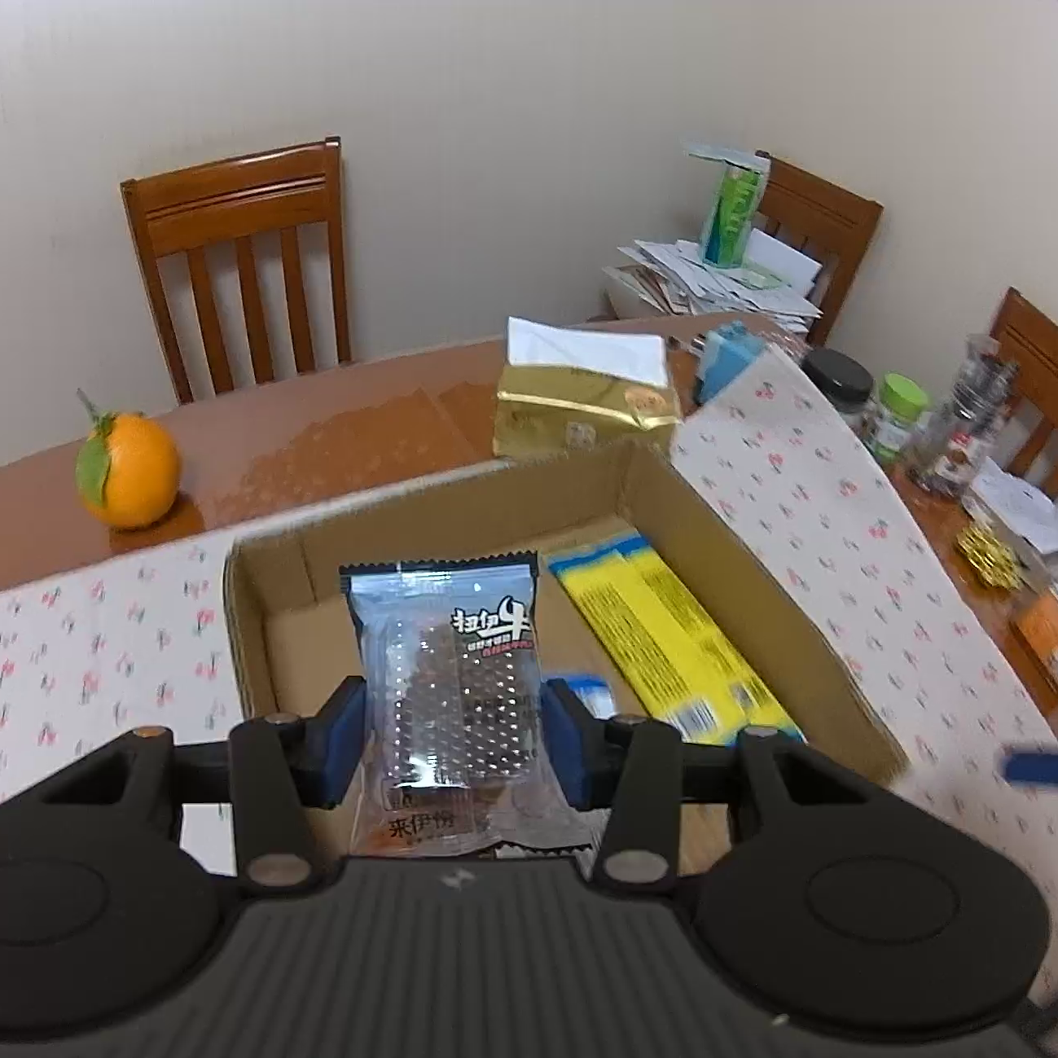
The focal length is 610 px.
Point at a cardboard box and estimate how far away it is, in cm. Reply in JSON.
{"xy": [290, 623], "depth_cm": 33.3}
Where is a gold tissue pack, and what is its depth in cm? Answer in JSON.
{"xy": [547, 406], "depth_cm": 41.1}
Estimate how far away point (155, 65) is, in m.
0.663
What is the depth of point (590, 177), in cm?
109.9
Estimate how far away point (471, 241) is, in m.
1.133
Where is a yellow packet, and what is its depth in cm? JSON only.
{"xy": [674, 656], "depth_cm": 29.5}
